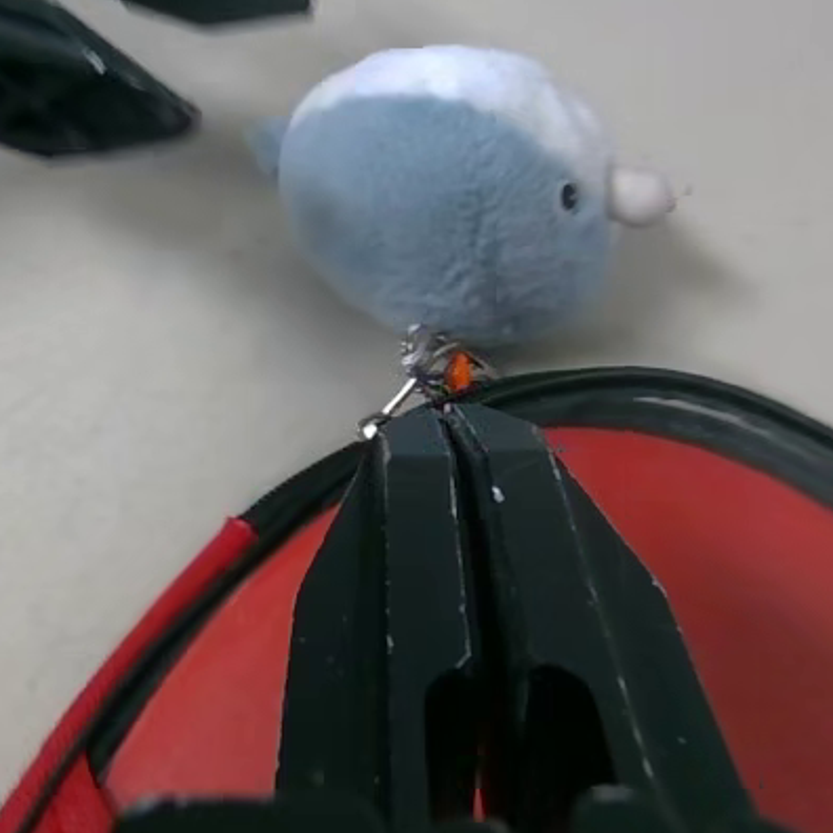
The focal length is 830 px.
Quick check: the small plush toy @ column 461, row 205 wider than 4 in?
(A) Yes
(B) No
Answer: B
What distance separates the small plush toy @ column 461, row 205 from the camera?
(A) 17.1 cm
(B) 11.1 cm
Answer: A
